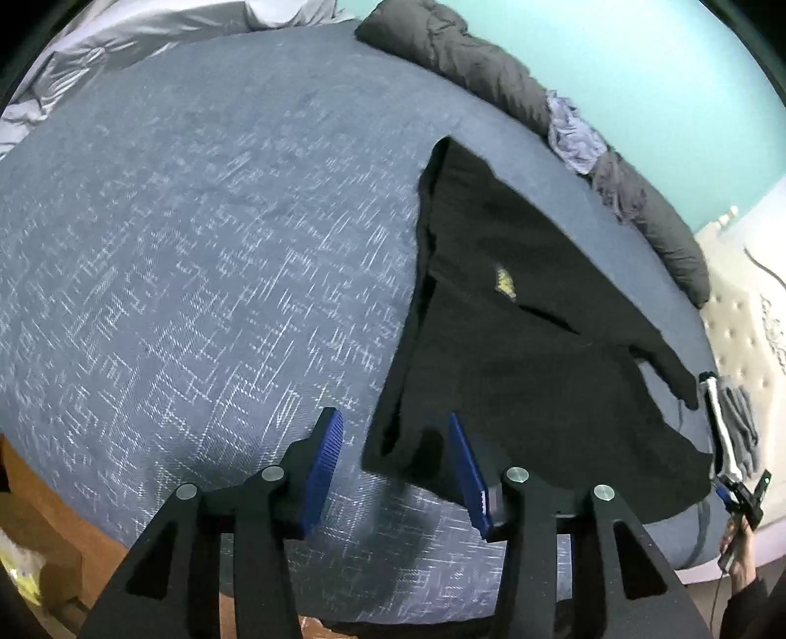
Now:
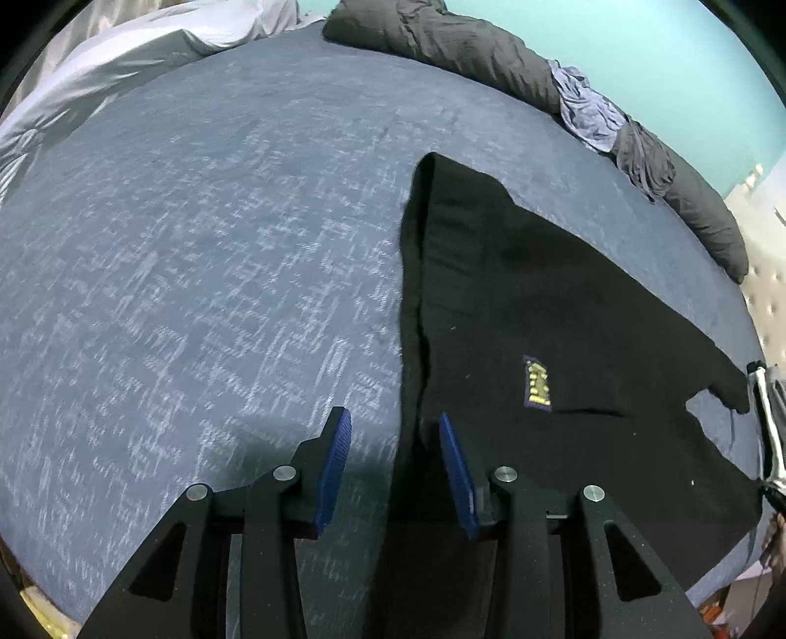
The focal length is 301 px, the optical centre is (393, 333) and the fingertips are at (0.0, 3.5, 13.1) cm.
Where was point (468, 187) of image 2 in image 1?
[466, 164]
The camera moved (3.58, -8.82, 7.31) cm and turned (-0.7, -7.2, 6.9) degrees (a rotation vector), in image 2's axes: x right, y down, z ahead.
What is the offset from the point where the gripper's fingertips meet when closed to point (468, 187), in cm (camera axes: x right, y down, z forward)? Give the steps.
Same point in image 1: (466, 164)
Lens distortion: too large to triangulate
Estimated depth ~ 18.6 cm
Right of the camera ~ 5.2 cm
Down from the camera ~ -10.1 cm
Offset = (right, down, depth) - fingertips = (5.2, -10.1, 18.6) - (0.0, 3.5, 13.1) = (5.2, -13.6, 5.5) cm
Is that point where the fingertips would close? no
